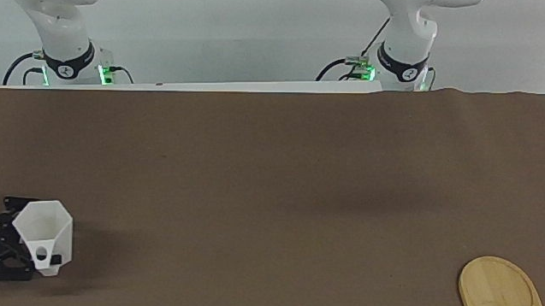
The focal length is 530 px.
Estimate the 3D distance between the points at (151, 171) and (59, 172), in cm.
19.1
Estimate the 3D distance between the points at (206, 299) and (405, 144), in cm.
56.2
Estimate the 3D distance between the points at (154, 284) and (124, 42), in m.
1.175
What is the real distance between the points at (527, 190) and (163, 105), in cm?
80.4
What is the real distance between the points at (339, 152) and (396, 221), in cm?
20.0
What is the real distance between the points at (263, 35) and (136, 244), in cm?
113.0
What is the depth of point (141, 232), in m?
1.016
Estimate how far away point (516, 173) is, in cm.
111.8
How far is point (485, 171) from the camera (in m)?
1.108
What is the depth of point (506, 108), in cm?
122.7
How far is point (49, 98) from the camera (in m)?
1.223
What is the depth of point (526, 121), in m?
1.206
